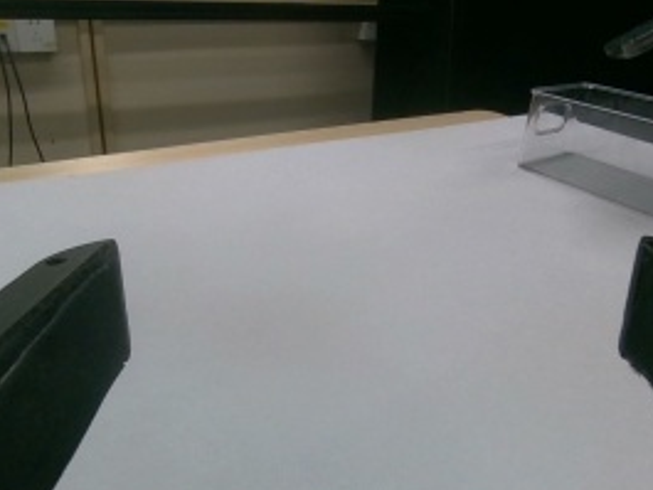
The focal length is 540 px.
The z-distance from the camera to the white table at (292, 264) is 32.2 cm.
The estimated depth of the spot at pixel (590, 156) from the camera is 45.1 cm.
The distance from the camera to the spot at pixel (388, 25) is 144.8 cm.
